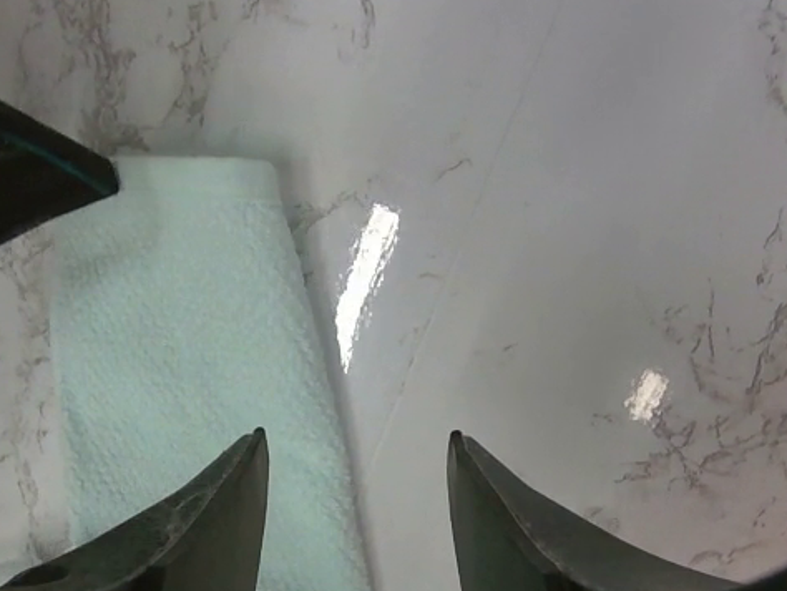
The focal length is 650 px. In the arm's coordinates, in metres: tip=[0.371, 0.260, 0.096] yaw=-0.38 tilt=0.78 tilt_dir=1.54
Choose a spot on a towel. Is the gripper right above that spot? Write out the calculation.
Towel: at (188, 347)
Spot straight below the gripper: (433, 388)
Error right in the image ≈ -0.096 m
Error up in the image ≈ 0.012 m
Image right, in the arm's axes = (cos(yaw), sin(yaw)) = (cos(-0.38), sin(-0.38)) = (0.929, -0.371)
Image up, in the arm's axes = (-sin(yaw), cos(yaw)) = (0.371, 0.929)
Move = error right × image right + error up × image up = -0.096 × (0.929, -0.371) + 0.012 × (0.371, 0.929) = (-0.085, 0.047) m
Target = tip + move = (0.371, 0.260) + (-0.085, 0.047) = (0.286, 0.307) m
Distance to move = √((-0.085)² + 0.047²) = 0.097 m
Lined up (within 0.02 m)? 0.097 ≥ 0.02, so no
